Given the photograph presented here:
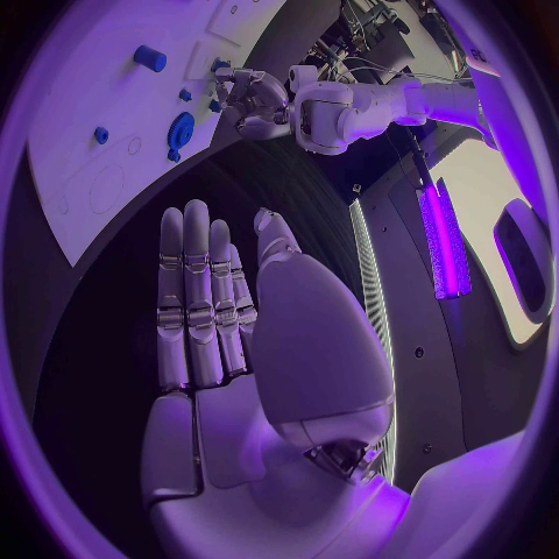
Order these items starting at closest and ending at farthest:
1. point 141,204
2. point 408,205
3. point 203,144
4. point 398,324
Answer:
point 141,204 → point 203,144 → point 398,324 → point 408,205

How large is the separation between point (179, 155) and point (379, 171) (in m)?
3.226

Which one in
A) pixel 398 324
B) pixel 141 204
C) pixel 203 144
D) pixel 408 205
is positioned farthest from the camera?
pixel 408 205

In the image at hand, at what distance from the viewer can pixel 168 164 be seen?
0.245 meters

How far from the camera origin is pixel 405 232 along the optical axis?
143.4 cm

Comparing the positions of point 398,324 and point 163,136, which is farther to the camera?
point 398,324

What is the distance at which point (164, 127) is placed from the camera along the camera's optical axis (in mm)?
170

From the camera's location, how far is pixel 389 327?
120.1cm

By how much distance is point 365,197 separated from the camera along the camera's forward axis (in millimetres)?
2481

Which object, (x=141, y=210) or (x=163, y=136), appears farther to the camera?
(x=141, y=210)

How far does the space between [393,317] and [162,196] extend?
1.714m

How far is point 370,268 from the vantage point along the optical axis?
172.3cm

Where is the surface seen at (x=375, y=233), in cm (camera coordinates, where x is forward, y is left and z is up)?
(190.4, -140.8, 51.4)

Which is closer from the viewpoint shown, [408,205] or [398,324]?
[398,324]

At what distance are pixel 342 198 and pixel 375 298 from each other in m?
1.751

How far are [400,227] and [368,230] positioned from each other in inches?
21.62

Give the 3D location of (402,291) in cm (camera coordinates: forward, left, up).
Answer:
(123.0, -123.6, -9.7)

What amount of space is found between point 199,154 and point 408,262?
6.060ft

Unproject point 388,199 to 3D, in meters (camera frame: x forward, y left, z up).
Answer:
(1.905, -1.719, 0.968)

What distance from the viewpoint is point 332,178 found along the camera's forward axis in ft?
8.049

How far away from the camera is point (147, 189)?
0.245 metres

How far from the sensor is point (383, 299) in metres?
1.392

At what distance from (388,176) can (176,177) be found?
3.105 m
